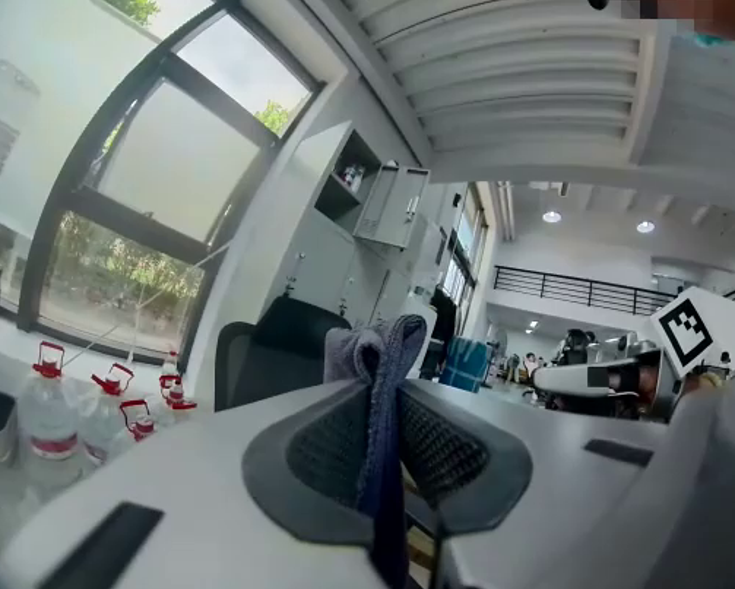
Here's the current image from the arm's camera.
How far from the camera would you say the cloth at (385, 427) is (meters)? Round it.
0.10 m
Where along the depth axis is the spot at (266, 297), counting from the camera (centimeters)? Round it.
74 cm
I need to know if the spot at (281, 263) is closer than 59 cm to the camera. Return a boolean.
False
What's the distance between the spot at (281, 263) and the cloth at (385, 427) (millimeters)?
745 mm
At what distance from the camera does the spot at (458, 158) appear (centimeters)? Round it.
189 cm
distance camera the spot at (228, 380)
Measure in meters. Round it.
0.61 m
